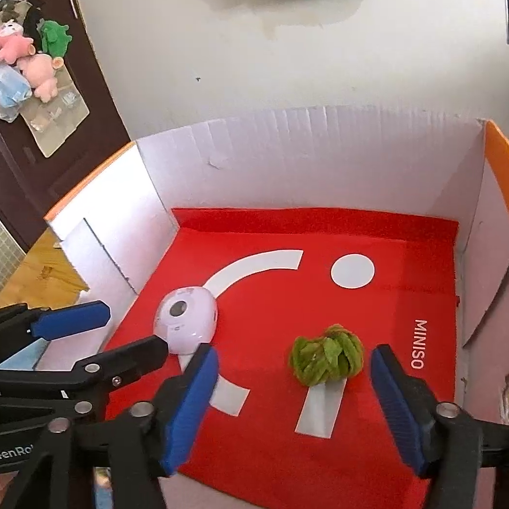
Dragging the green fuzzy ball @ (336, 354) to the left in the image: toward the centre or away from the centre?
toward the centre

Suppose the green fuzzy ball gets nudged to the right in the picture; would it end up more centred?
no

